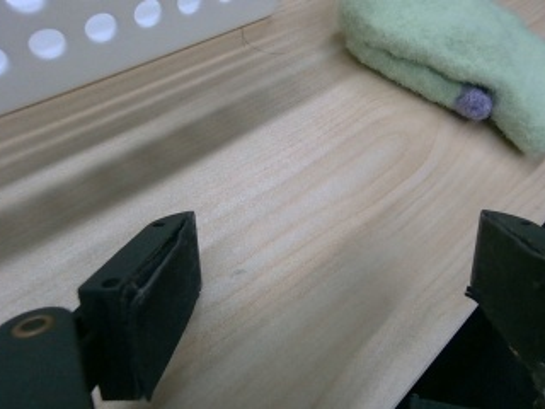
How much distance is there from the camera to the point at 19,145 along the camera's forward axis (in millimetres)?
118

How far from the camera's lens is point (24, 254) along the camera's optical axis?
0.345ft

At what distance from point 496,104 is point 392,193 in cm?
6.4

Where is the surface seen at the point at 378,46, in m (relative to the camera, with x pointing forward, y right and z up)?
(0.147, 0.044, 0.064)

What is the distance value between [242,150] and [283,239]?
35mm

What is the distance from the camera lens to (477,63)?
14.3 centimetres

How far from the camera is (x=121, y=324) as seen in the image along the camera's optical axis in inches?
2.44

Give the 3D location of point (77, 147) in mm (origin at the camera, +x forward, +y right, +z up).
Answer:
(120, -60, 18)

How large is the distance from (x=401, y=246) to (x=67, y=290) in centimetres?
10.1

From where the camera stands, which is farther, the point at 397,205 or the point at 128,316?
the point at 397,205

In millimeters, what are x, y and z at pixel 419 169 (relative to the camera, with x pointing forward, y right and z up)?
(139, 58, 14)

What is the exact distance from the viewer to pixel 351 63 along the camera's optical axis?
157mm

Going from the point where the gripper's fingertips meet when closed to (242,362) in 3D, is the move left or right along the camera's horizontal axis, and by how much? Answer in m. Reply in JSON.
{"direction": "left", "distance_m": 0.029}

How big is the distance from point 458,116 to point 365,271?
8.8 centimetres

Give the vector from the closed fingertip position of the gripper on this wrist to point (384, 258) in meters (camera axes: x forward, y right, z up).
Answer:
(0.009, 0.017, -0.010)

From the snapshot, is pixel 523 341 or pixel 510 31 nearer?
pixel 523 341

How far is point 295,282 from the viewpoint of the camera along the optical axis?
0.113 metres

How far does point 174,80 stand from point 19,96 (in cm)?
4.6

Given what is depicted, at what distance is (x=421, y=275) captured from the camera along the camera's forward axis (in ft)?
0.396

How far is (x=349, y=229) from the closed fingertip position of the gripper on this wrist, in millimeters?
13

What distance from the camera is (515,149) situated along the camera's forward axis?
6.02 inches

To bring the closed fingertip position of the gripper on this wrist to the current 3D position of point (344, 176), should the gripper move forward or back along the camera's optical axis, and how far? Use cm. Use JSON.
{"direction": "forward", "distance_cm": 2.0}

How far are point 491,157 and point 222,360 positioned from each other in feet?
0.432

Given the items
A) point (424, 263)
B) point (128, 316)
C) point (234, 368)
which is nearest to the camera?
point (128, 316)

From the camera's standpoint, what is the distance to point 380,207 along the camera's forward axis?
0.129 metres

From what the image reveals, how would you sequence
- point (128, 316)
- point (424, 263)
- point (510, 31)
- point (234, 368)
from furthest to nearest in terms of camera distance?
point (510, 31) > point (424, 263) > point (234, 368) > point (128, 316)
